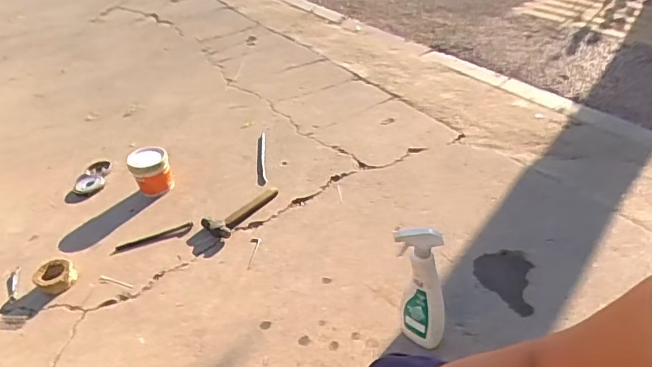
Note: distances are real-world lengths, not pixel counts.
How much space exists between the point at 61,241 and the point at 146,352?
0.51 meters

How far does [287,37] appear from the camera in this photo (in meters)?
2.46

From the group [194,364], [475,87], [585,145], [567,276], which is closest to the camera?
[194,364]

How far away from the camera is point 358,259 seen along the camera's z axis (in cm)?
125.2

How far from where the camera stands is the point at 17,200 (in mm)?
1576

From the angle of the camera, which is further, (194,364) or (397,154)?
(397,154)

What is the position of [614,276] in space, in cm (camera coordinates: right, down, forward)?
(62.9, 20.4, 110.6)

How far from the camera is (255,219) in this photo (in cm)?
140.9

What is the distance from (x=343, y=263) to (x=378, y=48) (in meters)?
1.54

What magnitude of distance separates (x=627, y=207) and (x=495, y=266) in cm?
40.2

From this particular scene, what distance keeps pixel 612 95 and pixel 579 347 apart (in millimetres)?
1779

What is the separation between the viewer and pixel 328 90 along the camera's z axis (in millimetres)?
2071

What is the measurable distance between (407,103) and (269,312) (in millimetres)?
1077

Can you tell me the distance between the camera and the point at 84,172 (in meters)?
1.64

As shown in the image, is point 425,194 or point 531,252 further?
point 425,194

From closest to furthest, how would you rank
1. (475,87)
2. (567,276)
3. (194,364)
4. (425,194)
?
(194,364), (567,276), (425,194), (475,87)

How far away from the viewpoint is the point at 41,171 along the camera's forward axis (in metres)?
1.70

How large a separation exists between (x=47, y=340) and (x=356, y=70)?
5.336ft

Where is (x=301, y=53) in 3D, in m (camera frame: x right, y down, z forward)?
(-0.117, -0.612, 2.346)

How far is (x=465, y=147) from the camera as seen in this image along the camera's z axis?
1625 millimetres

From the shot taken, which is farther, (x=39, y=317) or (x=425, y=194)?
(x=425, y=194)

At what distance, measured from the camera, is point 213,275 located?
1.23 meters

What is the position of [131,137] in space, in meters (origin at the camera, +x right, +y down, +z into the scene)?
(-0.731, -0.173, 1.831)
